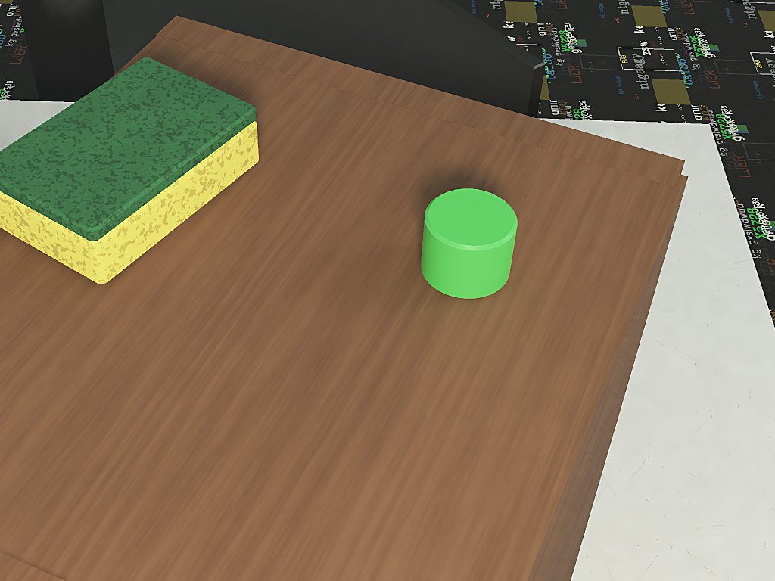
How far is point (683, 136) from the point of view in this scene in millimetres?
1281

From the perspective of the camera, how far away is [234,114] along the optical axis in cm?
42.0

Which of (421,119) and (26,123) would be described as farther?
(26,123)

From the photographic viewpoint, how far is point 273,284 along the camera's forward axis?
1.301 feet

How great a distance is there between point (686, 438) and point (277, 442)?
69.8 cm

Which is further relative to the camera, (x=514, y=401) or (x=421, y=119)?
(x=421, y=119)

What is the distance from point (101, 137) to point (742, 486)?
0.703 metres

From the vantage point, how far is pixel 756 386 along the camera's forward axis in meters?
1.022

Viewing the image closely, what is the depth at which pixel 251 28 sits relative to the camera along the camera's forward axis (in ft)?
2.599

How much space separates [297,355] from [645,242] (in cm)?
13.9

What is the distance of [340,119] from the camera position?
1.526 feet

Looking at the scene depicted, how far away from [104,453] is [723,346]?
0.816m

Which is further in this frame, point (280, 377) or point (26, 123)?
point (26, 123)

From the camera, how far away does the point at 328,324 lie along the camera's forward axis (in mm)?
384

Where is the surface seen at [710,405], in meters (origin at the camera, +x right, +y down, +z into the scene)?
(0.286, 0.102, 1.005)

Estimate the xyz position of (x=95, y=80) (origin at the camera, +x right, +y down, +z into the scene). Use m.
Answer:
(-0.515, -0.371, 2.005)

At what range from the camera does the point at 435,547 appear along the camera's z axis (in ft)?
1.065
